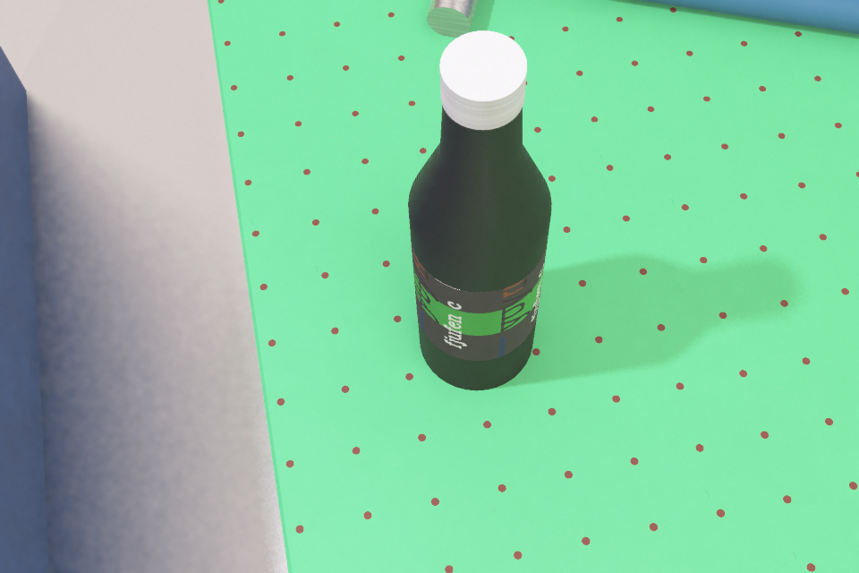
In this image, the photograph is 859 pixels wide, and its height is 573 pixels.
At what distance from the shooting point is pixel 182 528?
3.885 ft

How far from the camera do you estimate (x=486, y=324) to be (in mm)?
507

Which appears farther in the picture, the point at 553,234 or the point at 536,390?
the point at 553,234

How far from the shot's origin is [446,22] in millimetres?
671

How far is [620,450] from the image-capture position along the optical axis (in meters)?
0.564

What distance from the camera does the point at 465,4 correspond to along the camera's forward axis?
0.663m

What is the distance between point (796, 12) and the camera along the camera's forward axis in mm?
660

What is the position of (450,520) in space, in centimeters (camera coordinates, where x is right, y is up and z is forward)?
(1.0, -11.4, 55.0)

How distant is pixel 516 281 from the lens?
0.477 meters

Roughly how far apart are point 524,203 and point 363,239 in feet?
0.633

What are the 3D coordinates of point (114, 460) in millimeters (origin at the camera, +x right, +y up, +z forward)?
(-342, -189, 1219)

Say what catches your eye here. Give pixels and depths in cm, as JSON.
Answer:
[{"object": "bottle", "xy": [479, 220], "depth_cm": 43.9}]

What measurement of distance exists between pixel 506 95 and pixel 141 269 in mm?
1011

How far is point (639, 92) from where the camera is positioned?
660 millimetres

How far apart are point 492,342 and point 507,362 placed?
0.109 ft

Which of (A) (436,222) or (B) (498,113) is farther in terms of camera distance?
(A) (436,222)

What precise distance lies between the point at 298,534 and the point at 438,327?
125mm

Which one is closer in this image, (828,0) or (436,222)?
(436,222)
